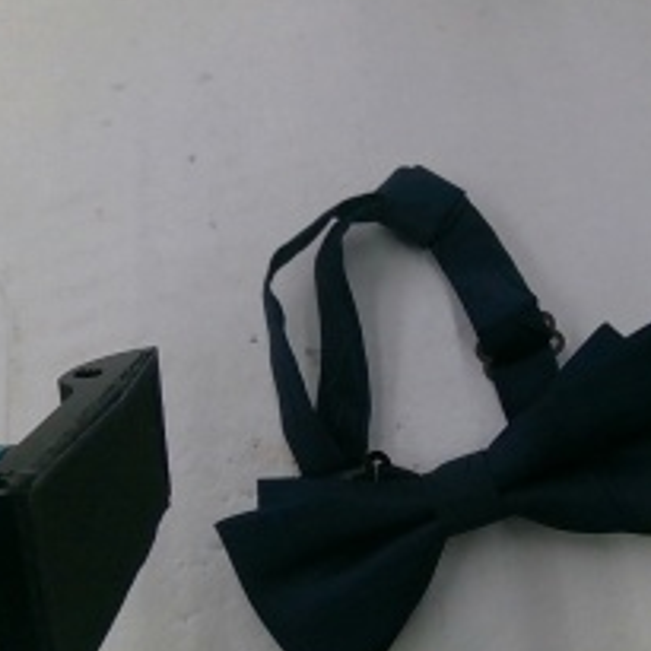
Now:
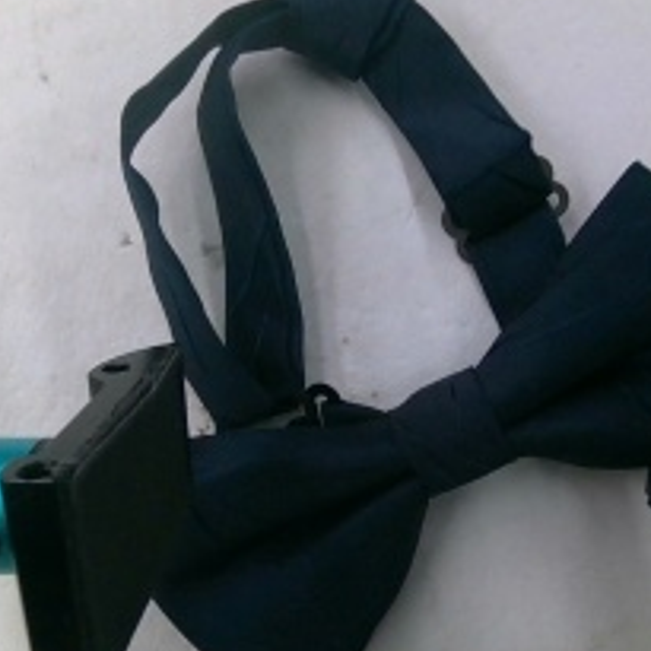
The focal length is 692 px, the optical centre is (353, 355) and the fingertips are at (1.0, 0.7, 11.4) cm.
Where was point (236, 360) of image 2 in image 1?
[322, 429]
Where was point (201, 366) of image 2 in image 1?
[297, 431]
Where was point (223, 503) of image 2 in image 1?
[297, 525]
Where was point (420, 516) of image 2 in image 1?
[439, 549]
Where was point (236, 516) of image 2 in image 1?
[309, 535]
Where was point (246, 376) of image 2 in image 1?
[328, 441]
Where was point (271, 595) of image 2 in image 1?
[326, 596]
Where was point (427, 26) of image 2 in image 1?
[475, 219]
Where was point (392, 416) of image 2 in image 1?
[425, 478]
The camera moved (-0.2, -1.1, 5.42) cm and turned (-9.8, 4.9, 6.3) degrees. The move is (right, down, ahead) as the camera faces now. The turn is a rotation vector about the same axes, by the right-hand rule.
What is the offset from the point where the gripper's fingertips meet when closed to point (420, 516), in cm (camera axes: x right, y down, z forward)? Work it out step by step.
Same point in image 1: (439, 549)
Lens distortion: small
With the camera's turn undone = (439, 549) rotated by (9.8, -4.9, -6.3) degrees = (391, 418)
Parallax in y = 418 - 516 = -98 px
Pixels from centre = 418 - 355 = 63 px
Depth = (focal length * move down - pixels from centre * move ahead) / parallax = (692 * (-1.1) - 63 * 5.42) / (-98) = (-761.2 - 341.46) / (-98) = -1102.66 / (-98) = 11.3 cm
Right of the camera = (x - centre x) * depth / focal length = (420 - 353) * 11.3 / 692 = 1.1 cm
Down from the camera = (y - centre y) * depth / focal length = (516 - 355) * 11.3 / 692 = 2.6 cm
From the fingertips = (right, down, depth) - fingertips = (1.1, 2.6, 11.3) - (1.0, 0.7, 11.4) = (0.1, 1.9, -0.1) cm
If I closed now, would that point be between the fingertips? maybe
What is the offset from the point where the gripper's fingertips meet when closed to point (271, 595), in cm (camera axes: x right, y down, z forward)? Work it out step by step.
Same point in image 1: (326, 596)
Lens distortion: small
With the camera's turn undone = (326, 596) rotated by (9.8, -4.9, -6.3) degrees = (288, 475)
Parallax in y = 475 - 595 = -120 px
Pixels from centre = 475 - 355 = 120 px
Depth = (focal length * move down - pixels from centre * move ahead) / parallax = (692 * (-1.1) - 120 * 5.42) / (-120) = (-761.2 - 650.4) / (-120) = -1411.6 / (-120) = 11.8 cm
Right of the camera = (x - centre x) * depth / focal length = (271 - 353) * 11.8 / 692 = -1.4 cm
Down from the camera = (y - centre y) * depth / focal length = (595 - 355) * 11.8 / 692 = 4.1 cm
From the fingertips = (right, down, depth) - fingertips = (-1.4, 4.1, 11.8) - (1.0, 0.7, 11.4) = (-2.4, 3.4, 0.4) cm
If I closed now, would that point be between the fingertips? no
